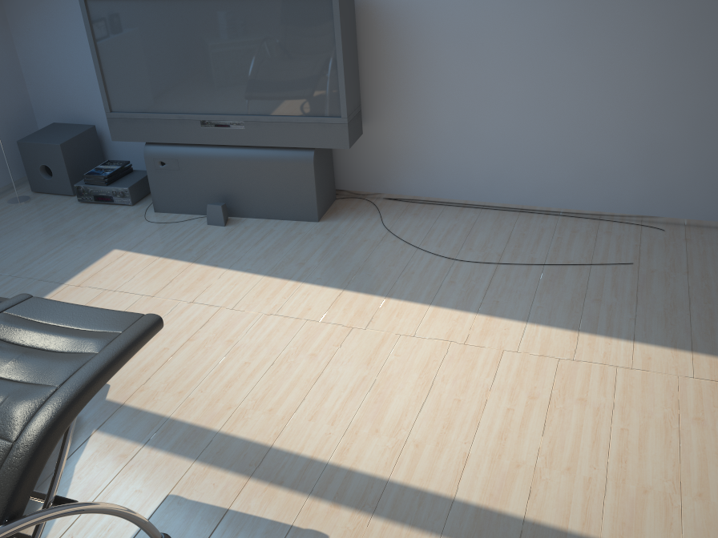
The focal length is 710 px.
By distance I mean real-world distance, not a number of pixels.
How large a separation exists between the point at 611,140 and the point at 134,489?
324 centimetres

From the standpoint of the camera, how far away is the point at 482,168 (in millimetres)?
4604

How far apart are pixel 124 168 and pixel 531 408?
3639 millimetres

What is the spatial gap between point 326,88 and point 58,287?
194 centimetres

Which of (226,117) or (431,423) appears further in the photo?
(226,117)

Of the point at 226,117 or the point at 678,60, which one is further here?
the point at 226,117

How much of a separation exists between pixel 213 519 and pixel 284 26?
2855 millimetres

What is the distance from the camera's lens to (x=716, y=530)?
230cm

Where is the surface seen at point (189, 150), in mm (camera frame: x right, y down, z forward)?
(-1120, -787, 4732)

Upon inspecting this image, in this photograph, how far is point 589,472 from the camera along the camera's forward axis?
256 cm

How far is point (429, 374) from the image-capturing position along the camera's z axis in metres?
3.15

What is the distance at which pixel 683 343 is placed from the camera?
10.6 ft

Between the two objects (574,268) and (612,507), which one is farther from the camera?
(574,268)

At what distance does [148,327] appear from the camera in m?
2.33

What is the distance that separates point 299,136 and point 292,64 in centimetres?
44

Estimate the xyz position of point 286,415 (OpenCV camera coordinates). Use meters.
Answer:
(-0.30, 0.61, 2.97)

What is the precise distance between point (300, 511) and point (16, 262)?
2.86 metres

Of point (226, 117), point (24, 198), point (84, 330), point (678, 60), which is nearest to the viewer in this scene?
point (84, 330)

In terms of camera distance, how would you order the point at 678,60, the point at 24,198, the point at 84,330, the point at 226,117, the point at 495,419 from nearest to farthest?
the point at 84,330
the point at 495,419
the point at 678,60
the point at 226,117
the point at 24,198

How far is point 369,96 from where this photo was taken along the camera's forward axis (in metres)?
4.65

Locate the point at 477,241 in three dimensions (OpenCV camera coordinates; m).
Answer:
(0.72, -0.17, 4.28)

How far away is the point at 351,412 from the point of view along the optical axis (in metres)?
2.95

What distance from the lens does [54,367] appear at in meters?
2.14
